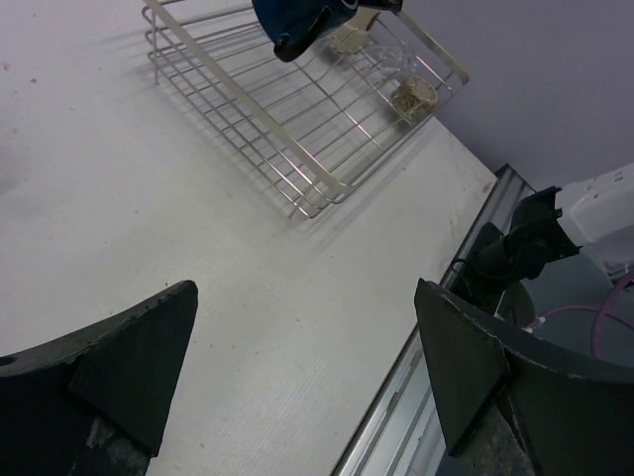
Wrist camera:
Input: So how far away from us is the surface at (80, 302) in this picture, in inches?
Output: 12.9
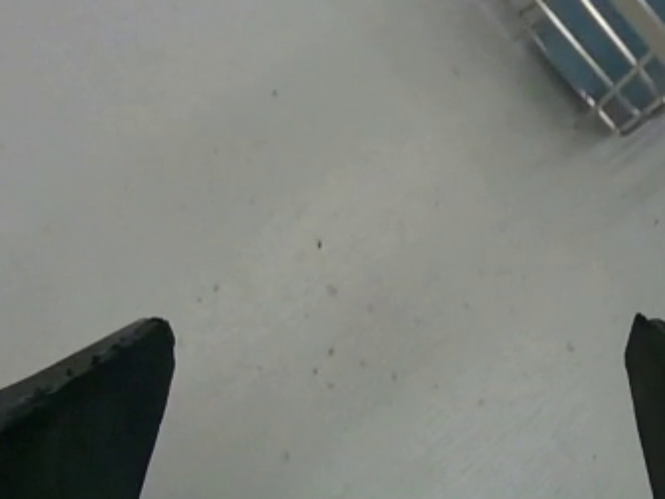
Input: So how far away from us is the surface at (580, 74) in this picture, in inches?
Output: 15.8
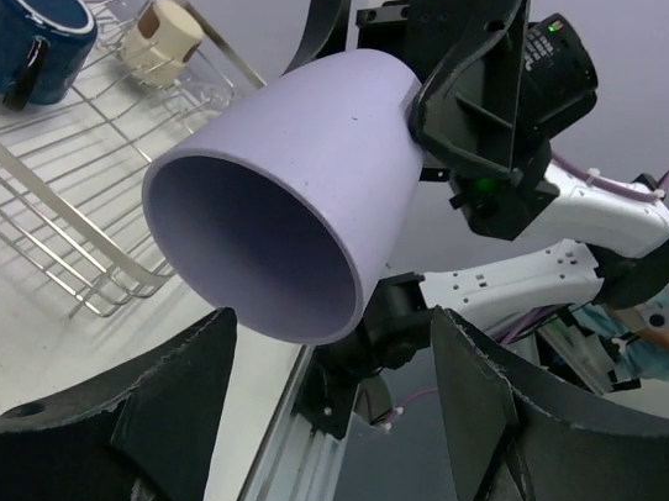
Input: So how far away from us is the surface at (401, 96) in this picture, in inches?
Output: 7.0
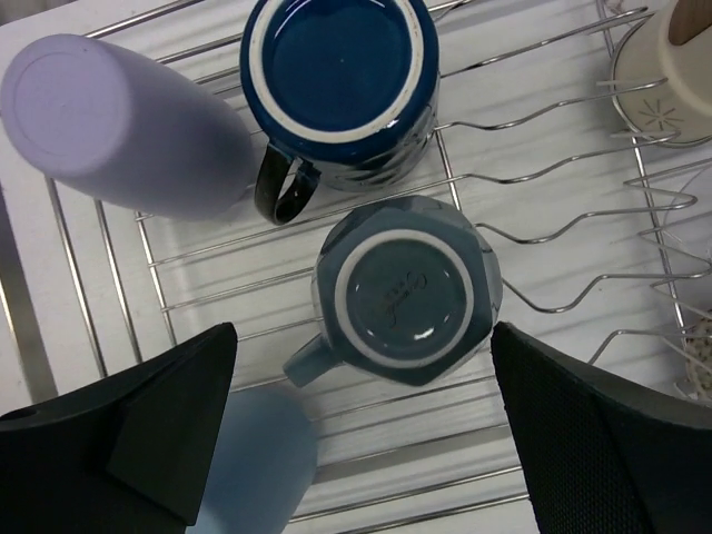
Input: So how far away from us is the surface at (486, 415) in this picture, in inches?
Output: 11.3
